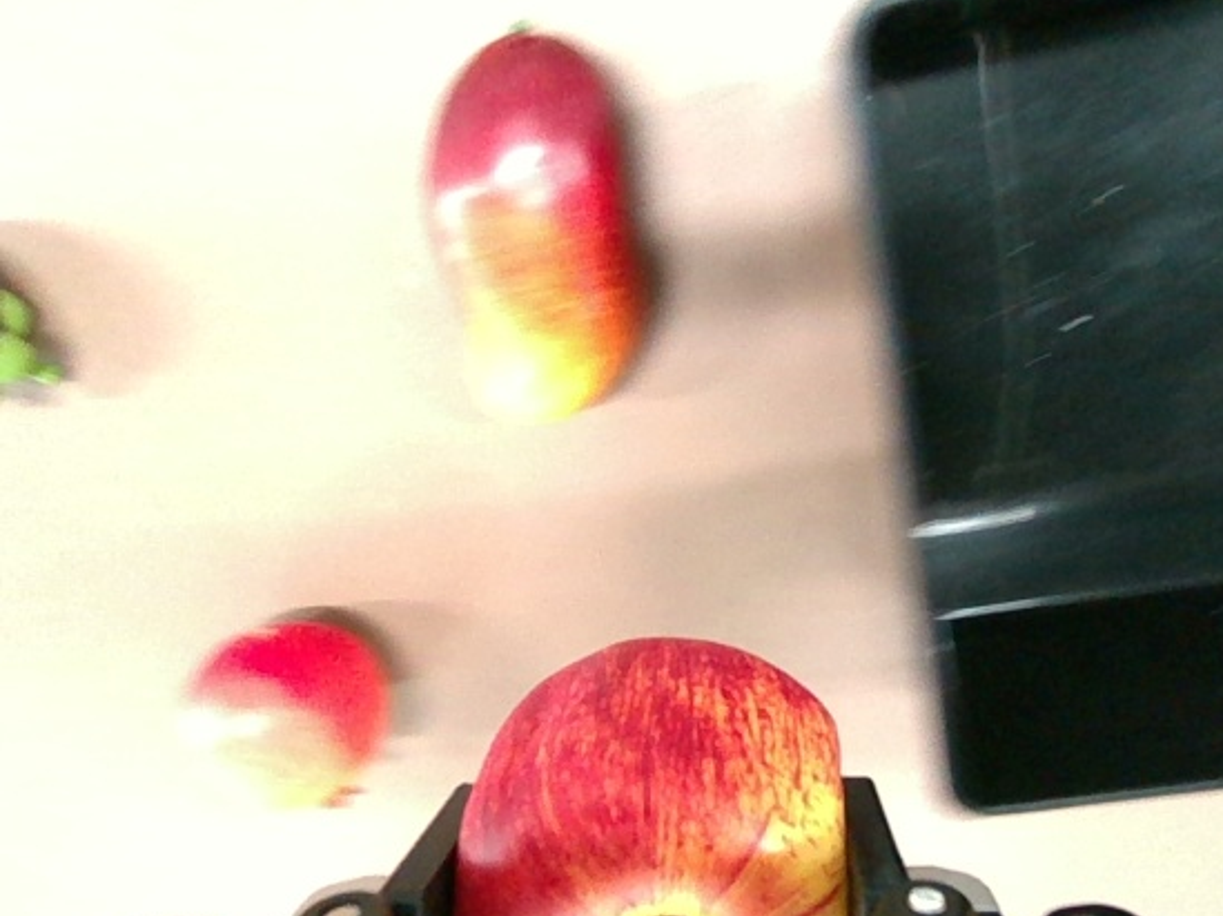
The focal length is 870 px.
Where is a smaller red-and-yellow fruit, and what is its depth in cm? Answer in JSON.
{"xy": [288, 707], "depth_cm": 33.5}
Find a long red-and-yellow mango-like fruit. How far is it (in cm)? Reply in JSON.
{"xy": [535, 228], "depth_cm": 25.0}
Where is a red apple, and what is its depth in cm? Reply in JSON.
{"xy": [649, 774], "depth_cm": 12.6}
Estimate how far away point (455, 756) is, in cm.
41.7
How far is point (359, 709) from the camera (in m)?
0.36
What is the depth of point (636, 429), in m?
0.34
